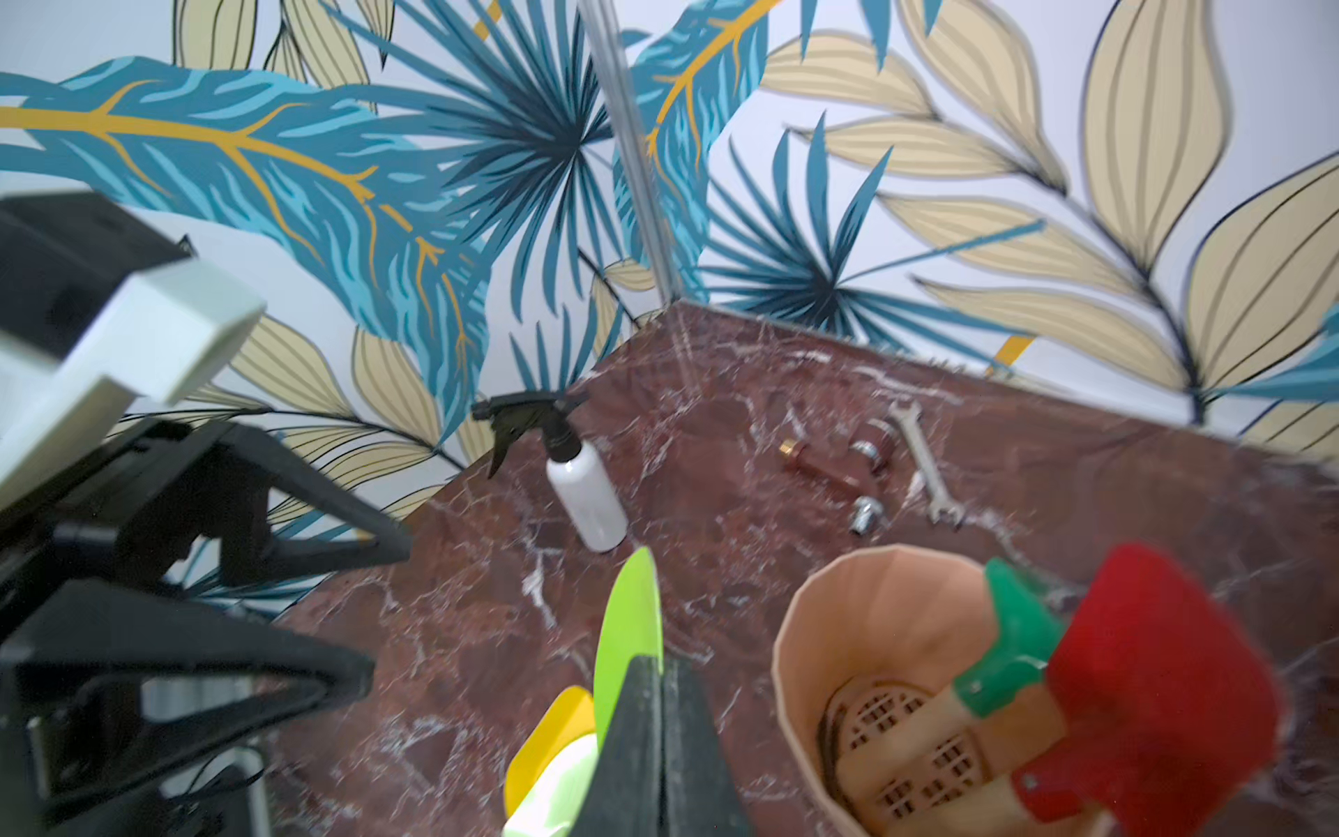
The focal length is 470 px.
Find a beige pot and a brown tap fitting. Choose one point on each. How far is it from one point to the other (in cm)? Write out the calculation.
Beige pot: pixel (890, 620), depth ≈ 30.3 cm
Brown tap fitting: pixel (848, 469), depth ≈ 44.0 cm
Gap across the image ≈ 8.1 cm
Depth gap = 44.0 - 30.3 = 13.7 cm
Total distance = √(gap across the image² + depth gap²) = √(8.1² + 13.7²) = 15.9 cm
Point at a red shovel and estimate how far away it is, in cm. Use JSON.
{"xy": [1160, 684], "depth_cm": 15.3}
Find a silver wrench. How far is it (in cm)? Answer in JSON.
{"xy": [946, 507], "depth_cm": 40.6}
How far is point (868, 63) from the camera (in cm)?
45.4
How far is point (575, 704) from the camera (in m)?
0.34
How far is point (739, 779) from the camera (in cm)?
31.2
